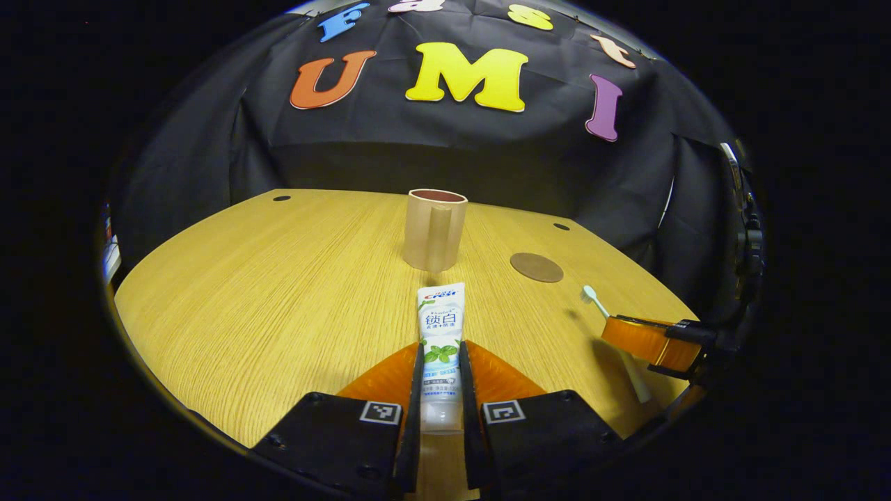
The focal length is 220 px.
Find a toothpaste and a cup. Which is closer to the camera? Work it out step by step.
Toothpaste: at (440, 300), depth ≈ 17.3 cm
Cup: at (437, 207), depth ≈ 20.3 cm
Depths: 17.3 < 20.3
Closer: toothpaste
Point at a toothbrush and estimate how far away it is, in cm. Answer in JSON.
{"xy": [589, 296], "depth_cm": 19.6}
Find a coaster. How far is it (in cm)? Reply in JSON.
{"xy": [533, 265], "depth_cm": 30.5}
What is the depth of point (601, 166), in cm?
52.9
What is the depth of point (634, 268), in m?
0.37
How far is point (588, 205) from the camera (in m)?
0.61
